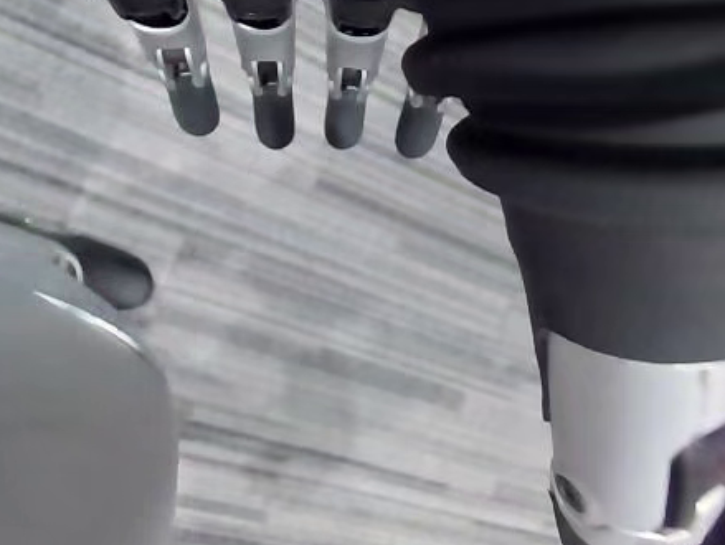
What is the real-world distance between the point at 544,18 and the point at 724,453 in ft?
0.255

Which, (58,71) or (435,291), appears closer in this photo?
(58,71)

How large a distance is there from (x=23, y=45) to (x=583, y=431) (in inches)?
25.13

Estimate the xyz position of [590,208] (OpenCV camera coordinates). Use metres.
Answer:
(0.029, -0.008, 0.067)

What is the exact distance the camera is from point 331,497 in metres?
0.729

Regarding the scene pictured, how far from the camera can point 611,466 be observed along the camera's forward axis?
0.087 m

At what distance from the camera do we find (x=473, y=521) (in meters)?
0.832

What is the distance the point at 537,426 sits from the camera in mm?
857

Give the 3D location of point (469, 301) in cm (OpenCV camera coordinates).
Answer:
(16.0, 4.2, 77.3)

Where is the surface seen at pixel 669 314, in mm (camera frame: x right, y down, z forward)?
(40, 5, 70)

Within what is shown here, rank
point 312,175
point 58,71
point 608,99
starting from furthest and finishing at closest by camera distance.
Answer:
point 312,175
point 58,71
point 608,99

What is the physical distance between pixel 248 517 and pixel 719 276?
2.394 ft

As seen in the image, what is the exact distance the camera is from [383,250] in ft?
2.317

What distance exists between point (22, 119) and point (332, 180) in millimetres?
372

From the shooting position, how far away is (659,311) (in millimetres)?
71

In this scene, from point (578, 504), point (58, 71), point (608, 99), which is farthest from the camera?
point (58, 71)

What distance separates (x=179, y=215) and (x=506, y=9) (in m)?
0.582

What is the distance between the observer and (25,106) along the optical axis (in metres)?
0.505

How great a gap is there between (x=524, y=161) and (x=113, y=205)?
0.585m

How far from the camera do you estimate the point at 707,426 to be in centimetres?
8.3

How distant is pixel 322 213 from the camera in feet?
2.176

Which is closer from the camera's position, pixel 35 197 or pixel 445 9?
pixel 445 9

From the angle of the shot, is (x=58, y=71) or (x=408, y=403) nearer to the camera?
(x=58, y=71)
